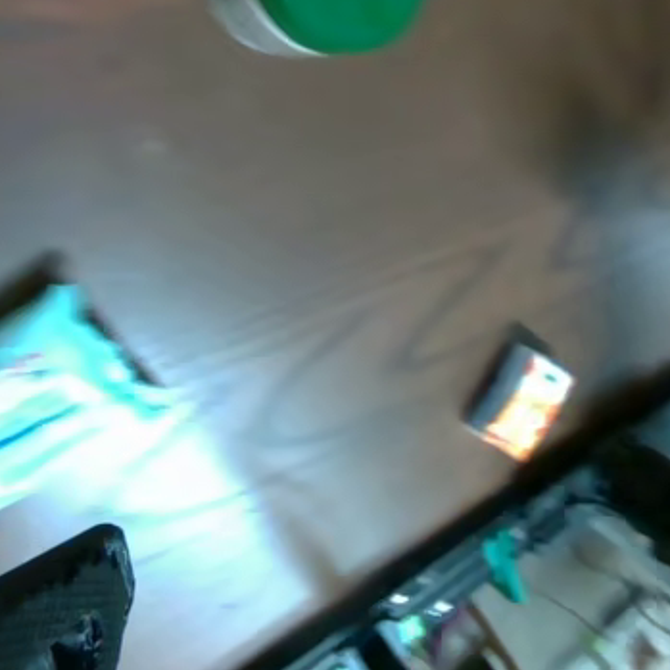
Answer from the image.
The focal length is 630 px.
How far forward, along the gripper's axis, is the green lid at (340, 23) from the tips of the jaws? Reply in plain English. Approximately 18.0 cm.
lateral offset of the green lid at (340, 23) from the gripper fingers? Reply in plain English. Something like 2.7 cm to the left.
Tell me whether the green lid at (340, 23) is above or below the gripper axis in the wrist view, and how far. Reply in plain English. 7.6 cm up in the wrist view.
